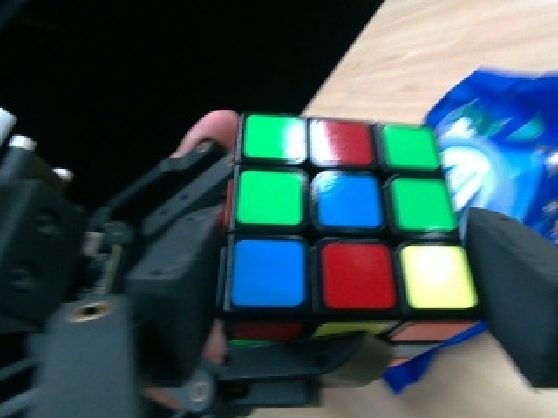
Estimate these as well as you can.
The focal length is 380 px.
Q1. What's the camera depth reading for the cube at 349,227?
(A) 0.083 m
(B) 0.058 m
A1. (A)

Q2. depth of the surface at 356,309
(A) 0.752 m
(B) 0.159 m
(C) 0.346 m
(D) 0.073 m
A2. (D)

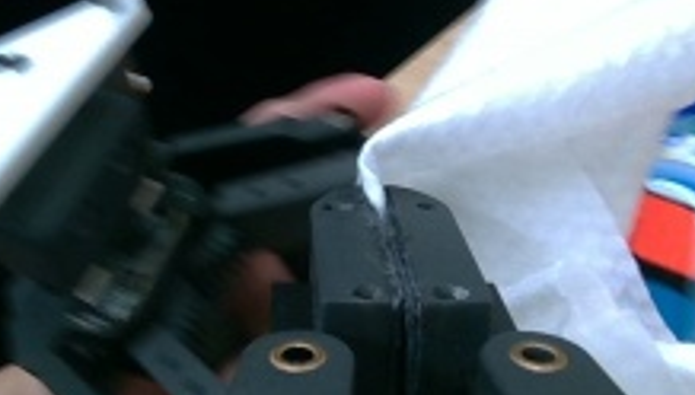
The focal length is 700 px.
Q3. What's the camera depth reading for the tissue at 581,90?
(A) 0.025 m
(B) 0.051 m
(C) 0.012 m
(D) 0.103 m
A3. (D)

Q4. depth of the surface at 365,380
(A) 0.037 m
(B) 0.026 m
(C) 0.053 m
(D) 0.076 m
A4. (D)

